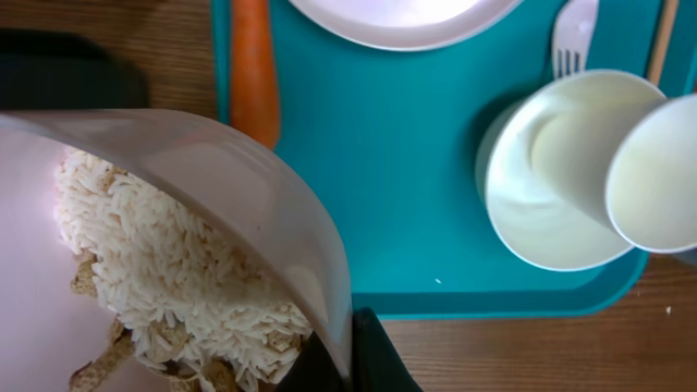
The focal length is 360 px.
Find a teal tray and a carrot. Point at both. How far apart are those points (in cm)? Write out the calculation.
Teal tray: pixel (388, 114), depth ~ 23.7 cm
Carrot: pixel (255, 115), depth ~ 20.6 cm
Offset in the image plane ~ 8.1 cm
Depth offset = 23.7 - 20.6 = 3.1 cm
Total distance = sqrt(offset in the image plane**2 + depth offset**2) = sqrt(8.1**2 + 3.1**2) = 8.7 cm
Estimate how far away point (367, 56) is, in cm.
22.7
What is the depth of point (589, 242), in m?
0.232
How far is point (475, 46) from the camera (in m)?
0.227
